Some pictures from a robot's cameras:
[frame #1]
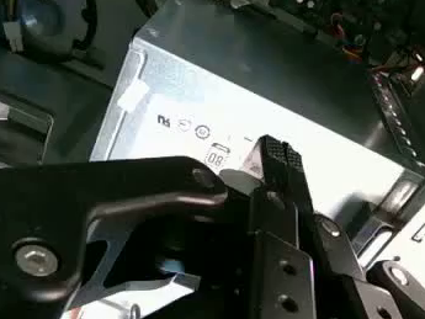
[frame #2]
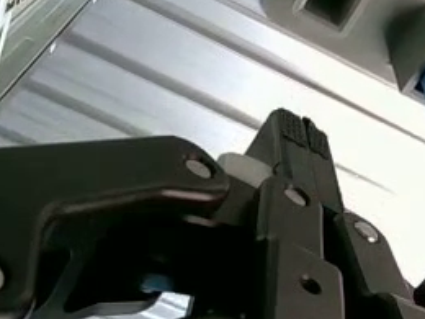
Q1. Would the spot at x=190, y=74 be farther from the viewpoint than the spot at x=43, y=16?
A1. Yes.

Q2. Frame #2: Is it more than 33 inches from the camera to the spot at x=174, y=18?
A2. No.

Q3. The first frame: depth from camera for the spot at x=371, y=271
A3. 4.5 inches.

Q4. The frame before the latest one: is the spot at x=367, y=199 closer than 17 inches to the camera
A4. Yes.

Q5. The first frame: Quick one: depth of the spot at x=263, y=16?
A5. 12.2 inches.

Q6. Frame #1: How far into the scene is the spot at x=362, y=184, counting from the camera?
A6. 8.5 inches.

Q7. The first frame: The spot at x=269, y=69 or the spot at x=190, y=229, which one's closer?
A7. The spot at x=190, y=229.

